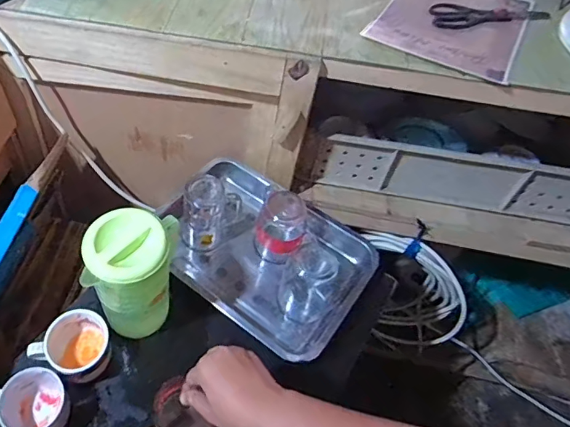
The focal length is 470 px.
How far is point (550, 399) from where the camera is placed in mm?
1525

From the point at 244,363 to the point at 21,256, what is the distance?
0.59m

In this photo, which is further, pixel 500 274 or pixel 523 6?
pixel 500 274

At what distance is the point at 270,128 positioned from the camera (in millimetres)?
840

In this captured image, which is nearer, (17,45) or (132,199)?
(17,45)

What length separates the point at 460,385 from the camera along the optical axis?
1.57m

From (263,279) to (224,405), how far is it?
32.7cm

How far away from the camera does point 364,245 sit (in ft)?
2.80

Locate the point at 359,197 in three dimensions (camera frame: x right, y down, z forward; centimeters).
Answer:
(14.1, -3.8, 99.8)

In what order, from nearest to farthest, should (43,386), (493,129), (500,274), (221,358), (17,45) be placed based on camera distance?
1. (221,358)
2. (43,386)
3. (17,45)
4. (493,129)
5. (500,274)

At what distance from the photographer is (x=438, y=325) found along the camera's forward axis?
1.25 m

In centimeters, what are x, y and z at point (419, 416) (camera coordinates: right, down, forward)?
(38.7, 60.9, 161.9)

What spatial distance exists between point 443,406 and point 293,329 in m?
1.03

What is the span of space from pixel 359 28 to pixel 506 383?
1175 millimetres

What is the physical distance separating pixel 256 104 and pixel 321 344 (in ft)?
1.30

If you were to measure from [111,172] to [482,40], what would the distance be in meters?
0.74

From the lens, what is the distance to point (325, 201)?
3.259 feet

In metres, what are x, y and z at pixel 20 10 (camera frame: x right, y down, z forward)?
(-0.435, -0.333, 0.675)

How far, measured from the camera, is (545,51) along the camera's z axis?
0.82 metres

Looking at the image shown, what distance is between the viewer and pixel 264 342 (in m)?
0.71

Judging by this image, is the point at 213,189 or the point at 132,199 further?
the point at 132,199

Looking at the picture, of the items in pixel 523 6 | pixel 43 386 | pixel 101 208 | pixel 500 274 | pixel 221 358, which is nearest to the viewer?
pixel 221 358

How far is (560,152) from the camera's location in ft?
3.67
